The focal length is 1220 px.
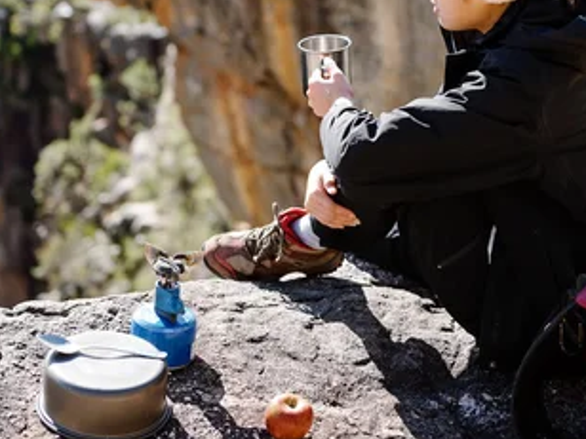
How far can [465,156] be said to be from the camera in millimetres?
3198

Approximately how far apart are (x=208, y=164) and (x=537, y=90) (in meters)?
14.2

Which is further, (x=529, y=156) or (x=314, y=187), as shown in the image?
(x=314, y=187)

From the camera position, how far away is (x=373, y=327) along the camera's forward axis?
406cm

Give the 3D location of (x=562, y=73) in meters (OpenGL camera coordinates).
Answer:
(0.70, 0.38, -3.15)

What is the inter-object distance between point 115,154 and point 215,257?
19.2m

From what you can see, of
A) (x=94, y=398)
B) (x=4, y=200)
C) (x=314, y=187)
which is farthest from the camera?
(x=4, y=200)

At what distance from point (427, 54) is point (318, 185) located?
906 centimetres

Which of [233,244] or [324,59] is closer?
[324,59]

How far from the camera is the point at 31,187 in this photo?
2671 cm

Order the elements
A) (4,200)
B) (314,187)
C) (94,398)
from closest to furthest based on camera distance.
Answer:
(94,398) → (314,187) → (4,200)

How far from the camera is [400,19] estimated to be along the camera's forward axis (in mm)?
12739

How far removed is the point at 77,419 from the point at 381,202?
1.02 m

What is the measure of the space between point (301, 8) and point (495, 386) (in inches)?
406

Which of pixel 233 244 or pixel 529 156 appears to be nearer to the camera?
pixel 529 156

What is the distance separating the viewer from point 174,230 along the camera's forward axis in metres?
19.3

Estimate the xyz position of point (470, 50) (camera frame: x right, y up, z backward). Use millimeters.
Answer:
(492, 468, -3350)

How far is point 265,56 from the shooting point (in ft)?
47.8

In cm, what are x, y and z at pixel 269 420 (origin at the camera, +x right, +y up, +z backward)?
(-7, -56, -343)

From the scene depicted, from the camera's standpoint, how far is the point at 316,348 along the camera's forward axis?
12.9 feet

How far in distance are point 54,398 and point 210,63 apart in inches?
486

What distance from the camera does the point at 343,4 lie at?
1317 cm

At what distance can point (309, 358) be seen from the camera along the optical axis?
3872 millimetres
